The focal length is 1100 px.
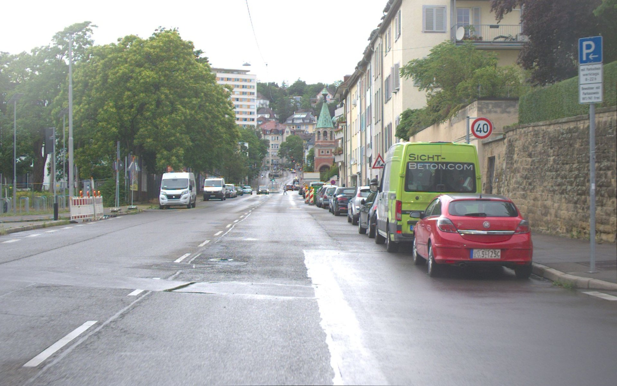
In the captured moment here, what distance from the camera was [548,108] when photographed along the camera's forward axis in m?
34.1

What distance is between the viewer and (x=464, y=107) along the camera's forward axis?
43.9m

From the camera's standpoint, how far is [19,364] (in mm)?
9093

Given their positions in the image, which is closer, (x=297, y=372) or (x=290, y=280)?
(x=297, y=372)

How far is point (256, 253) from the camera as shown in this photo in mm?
22869

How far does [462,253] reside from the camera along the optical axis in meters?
17.8

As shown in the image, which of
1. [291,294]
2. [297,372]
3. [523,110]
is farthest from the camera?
[523,110]

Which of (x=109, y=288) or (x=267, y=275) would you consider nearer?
(x=109, y=288)

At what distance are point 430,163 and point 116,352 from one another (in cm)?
1479

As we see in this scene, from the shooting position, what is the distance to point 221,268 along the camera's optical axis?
1931 centimetres

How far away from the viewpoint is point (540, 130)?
1336 inches

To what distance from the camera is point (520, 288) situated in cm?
1687

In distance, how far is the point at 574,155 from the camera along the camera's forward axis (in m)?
29.4

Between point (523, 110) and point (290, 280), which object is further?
point (523, 110)

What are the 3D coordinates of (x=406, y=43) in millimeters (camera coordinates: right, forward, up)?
(6500, 71184, 9316)

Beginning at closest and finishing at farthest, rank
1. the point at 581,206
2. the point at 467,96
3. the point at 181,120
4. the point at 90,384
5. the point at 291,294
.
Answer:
1. the point at 90,384
2. the point at 291,294
3. the point at 581,206
4. the point at 467,96
5. the point at 181,120

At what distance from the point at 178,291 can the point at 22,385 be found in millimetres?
7214

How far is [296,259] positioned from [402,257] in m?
2.27

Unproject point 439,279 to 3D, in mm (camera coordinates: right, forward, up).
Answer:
(2173, 18026, -1469)

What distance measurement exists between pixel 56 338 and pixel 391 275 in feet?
28.4

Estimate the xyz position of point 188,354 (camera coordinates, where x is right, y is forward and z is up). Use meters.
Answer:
(-1.02, 9.58, -1.43)

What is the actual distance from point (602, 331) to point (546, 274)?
824cm

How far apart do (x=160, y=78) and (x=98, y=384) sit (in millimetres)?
69552
